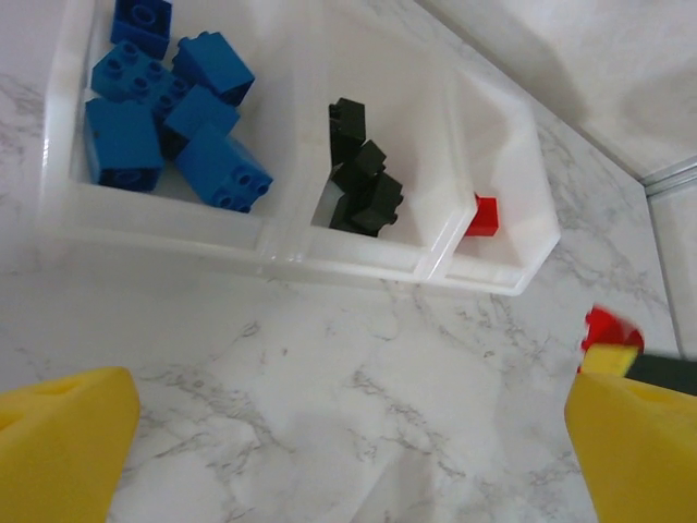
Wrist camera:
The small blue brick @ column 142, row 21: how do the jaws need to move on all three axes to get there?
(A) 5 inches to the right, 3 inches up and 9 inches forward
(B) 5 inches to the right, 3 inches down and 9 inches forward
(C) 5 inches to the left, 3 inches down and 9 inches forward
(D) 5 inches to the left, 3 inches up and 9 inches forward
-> (D)
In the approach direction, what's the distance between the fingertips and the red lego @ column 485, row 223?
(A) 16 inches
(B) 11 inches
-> (B)
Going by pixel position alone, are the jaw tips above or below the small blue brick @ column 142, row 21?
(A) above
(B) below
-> (B)
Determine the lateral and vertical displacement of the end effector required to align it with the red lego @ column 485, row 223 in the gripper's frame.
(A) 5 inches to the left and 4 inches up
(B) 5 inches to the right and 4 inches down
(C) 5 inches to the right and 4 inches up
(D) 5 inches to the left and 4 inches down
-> (B)
